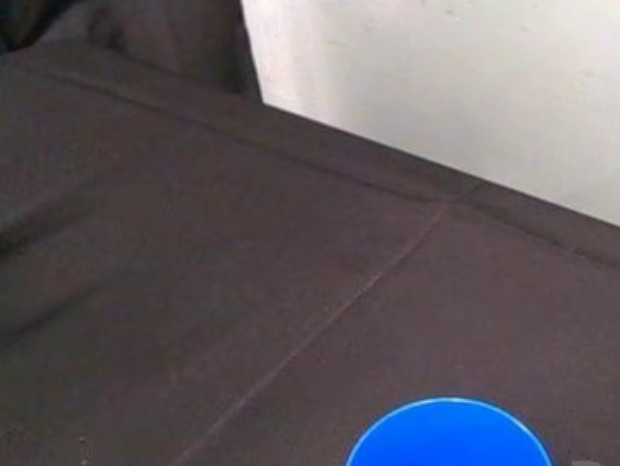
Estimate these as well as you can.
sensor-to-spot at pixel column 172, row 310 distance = 420 mm.
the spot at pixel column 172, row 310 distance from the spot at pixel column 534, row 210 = 239 mm.
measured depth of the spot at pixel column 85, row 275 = 461 mm.
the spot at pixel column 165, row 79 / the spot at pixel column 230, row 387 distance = 411 mm.
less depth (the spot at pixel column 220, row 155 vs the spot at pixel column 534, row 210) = The spot at pixel column 534, row 210.
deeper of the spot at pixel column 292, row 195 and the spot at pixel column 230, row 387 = The spot at pixel column 292, row 195.
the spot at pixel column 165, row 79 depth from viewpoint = 689 mm.
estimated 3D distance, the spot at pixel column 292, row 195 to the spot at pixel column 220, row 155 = 91 mm.
